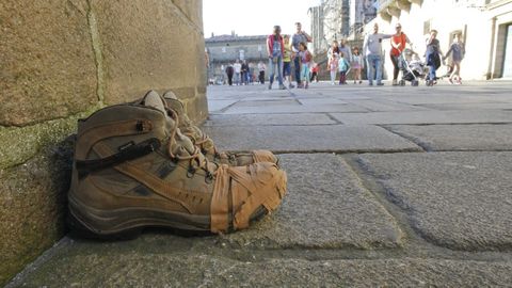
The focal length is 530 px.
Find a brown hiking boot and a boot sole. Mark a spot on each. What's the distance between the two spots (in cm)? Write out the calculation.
Brown hiking boot: at (160, 177), depth ≈ 74.4 cm
Boot sole: at (136, 221), depth ≈ 73.8 cm
Difference in the image plane ≈ 6.9 cm
Depth difference = 74.4 − 73.8 = 0.6 cm
Straight-line distance = √(difference in the image plane² + depth difference²) = √(6.9² + 0.6²) = 6.9 cm
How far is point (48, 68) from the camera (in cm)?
72.8
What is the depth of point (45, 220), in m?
0.721
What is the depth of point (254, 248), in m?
0.714
